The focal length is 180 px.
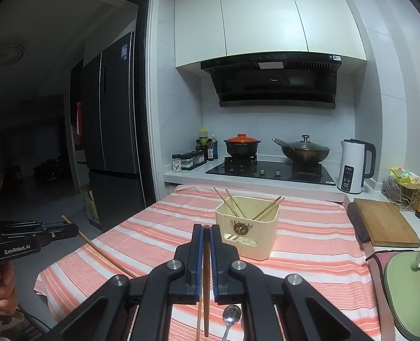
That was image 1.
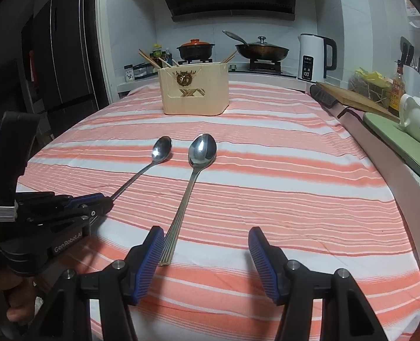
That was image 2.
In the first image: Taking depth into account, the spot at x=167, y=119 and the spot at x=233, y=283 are 1068 millimetres apart.
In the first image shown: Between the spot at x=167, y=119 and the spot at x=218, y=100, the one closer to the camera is the spot at x=167, y=119.
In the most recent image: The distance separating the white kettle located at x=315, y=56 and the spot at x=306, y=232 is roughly 752 millimetres.
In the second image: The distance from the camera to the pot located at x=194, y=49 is 843 millimetres.
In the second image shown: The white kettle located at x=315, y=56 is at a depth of 538 millimetres.
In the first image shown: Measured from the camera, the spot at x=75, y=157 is 2072 millimetres away.
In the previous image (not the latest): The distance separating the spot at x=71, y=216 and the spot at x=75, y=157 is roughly 850 millimetres.
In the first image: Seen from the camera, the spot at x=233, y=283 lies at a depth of 63 millimetres.
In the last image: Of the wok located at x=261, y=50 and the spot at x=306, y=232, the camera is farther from the wok located at x=261, y=50.
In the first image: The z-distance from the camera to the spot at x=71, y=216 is 1984 millimetres.
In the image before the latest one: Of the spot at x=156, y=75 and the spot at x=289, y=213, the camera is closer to the spot at x=289, y=213.
